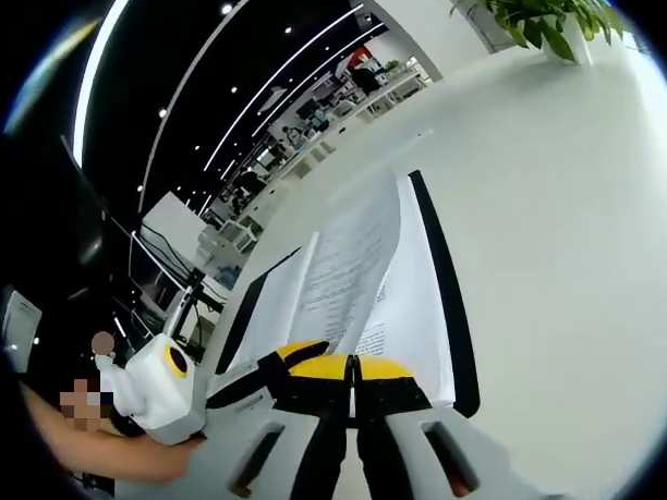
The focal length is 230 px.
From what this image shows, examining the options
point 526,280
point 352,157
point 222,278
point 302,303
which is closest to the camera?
point 526,280

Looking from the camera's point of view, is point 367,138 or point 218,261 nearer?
point 367,138

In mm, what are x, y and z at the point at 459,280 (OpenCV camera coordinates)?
(97, 23, 157)

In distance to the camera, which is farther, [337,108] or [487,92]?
[337,108]

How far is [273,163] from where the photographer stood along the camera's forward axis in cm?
552.8

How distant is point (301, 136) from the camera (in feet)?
18.001

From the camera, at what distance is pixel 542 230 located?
0.392 ft

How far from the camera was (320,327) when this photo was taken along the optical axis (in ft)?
0.756

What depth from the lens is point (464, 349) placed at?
119mm

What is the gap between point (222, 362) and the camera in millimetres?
400

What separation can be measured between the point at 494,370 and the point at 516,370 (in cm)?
1.4

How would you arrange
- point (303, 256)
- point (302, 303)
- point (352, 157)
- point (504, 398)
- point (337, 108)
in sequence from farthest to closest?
point (337, 108) → point (352, 157) → point (303, 256) → point (302, 303) → point (504, 398)

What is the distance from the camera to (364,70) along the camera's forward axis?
10.920 ft

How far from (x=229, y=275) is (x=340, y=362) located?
402.3cm

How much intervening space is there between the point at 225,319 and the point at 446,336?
1.960 ft

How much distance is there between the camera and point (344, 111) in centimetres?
306.8

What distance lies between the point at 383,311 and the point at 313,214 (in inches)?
16.26

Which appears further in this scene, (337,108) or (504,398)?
(337,108)

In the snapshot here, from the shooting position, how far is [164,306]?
26.68 inches

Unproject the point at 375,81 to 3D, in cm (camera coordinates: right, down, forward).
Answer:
(73.3, -319.5, 343.0)

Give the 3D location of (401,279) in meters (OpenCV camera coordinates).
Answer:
(0.059, 0.026, 0.193)

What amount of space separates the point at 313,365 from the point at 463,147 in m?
0.328

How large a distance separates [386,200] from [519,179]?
186 millimetres
